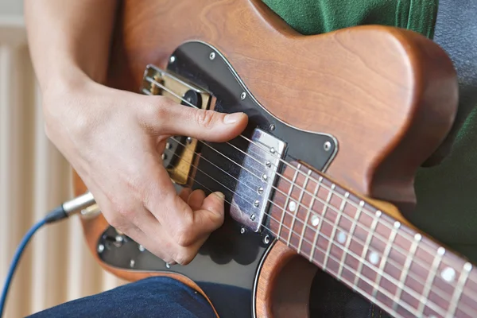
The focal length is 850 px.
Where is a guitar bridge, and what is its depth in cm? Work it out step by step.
Pixel: (183, 96)
Endpoints: (168, 72), (186, 184)
Size in pixels = sqrt((186 - 168)^2 + (184 - 72)^2) = 113 px
Actual size: about 8.0 cm
Depth = focal length * actual size / size in pixels = 850 * 8.0 / 113 = 60.2 cm
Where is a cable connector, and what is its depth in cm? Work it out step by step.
Pixel: (70, 207)
Endpoints: (44, 220), (93, 197)
Size in pixels = sqrt((93 - 44)^2 + (220 - 197)^2) = 54 px
Actual size: about 4.5 cm
Depth = focal length * actual size / size in pixels = 850 * 4.5 / 54 = 70.8 cm
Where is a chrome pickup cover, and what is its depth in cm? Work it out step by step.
Pixel: (257, 180)
Endpoints: (245, 226), (269, 133)
Size in pixels = sqrt((269 - 245)^2 + (226 - 133)^2) = 96 px
Actual size: about 6.0 cm
Depth = focal length * actual size / size in pixels = 850 * 6.0 / 96 = 53.1 cm
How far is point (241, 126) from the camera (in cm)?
53.8
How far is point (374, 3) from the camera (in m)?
0.54
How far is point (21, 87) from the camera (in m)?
0.93
